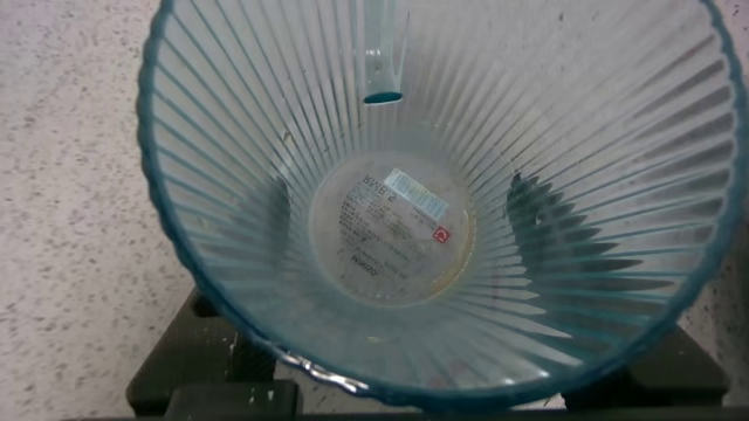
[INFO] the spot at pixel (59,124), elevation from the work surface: 0 mm
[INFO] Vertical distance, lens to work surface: 203 mm
